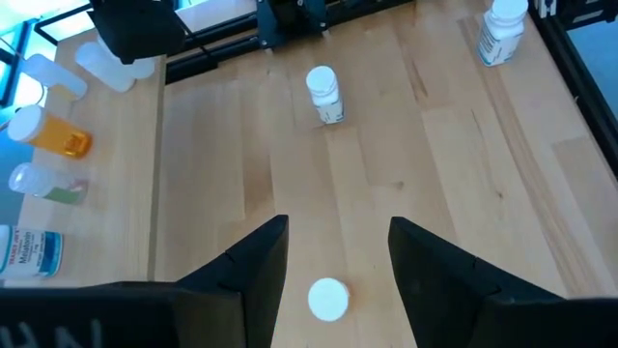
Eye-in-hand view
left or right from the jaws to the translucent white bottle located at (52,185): Left.
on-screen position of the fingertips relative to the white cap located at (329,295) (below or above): Above.
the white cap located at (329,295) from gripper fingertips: 25.9 cm.
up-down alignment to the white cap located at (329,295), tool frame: Down 18.4 cm.
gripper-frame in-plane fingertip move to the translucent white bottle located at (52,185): Left 29.9 cm / down 7.0 cm.
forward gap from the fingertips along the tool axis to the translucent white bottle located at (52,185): 22.2 cm.
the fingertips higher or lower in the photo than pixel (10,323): Higher.
